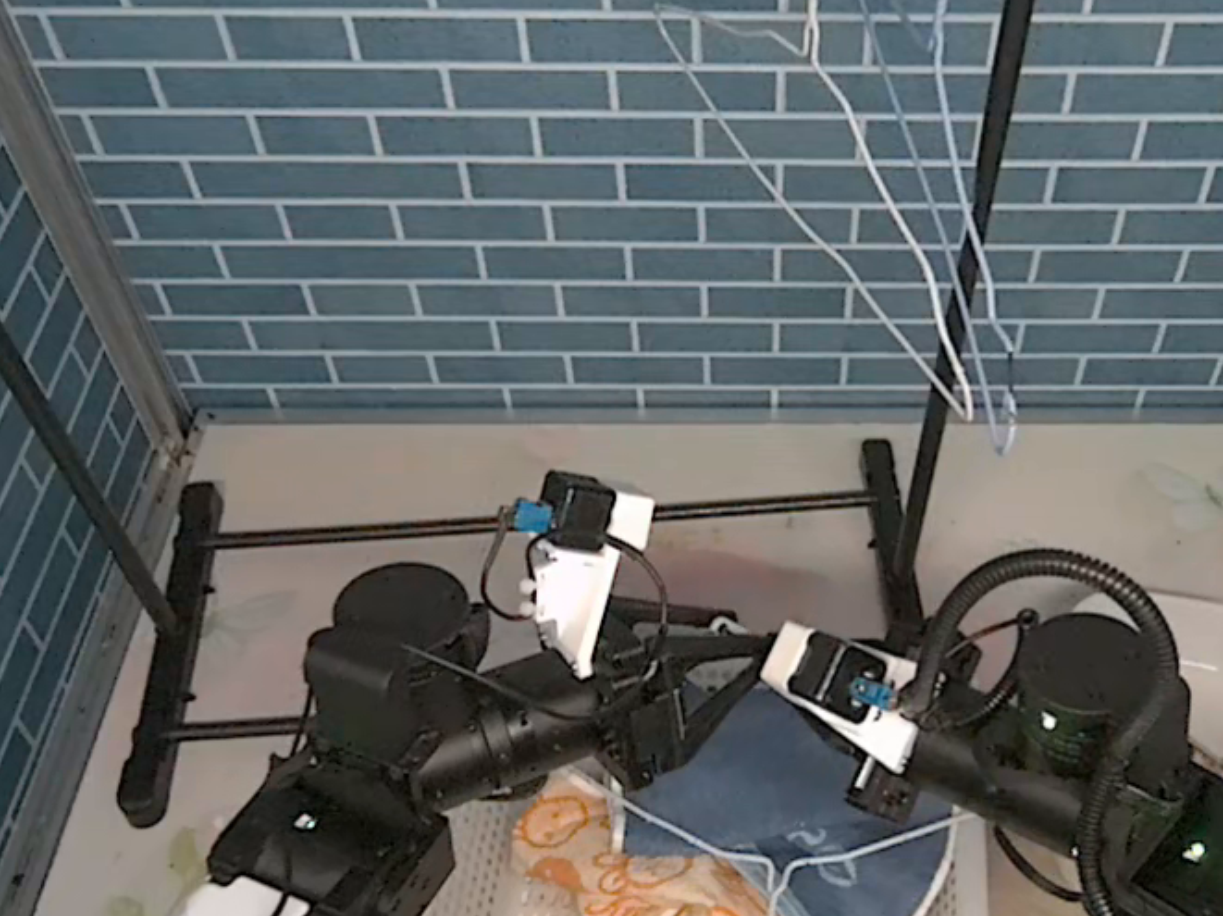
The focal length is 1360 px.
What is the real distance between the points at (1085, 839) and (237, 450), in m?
0.918
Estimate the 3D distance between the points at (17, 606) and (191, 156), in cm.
37.0
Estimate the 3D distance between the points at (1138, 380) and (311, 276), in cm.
74.1
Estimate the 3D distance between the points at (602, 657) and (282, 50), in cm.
60.8
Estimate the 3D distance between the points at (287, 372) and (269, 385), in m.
0.035
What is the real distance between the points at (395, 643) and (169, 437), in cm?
81.2
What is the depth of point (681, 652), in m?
0.653
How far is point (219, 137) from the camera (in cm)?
105.2
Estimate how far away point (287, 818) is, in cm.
58.1
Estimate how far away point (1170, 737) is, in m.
0.574
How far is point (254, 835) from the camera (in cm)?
57.2
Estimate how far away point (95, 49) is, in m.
0.991
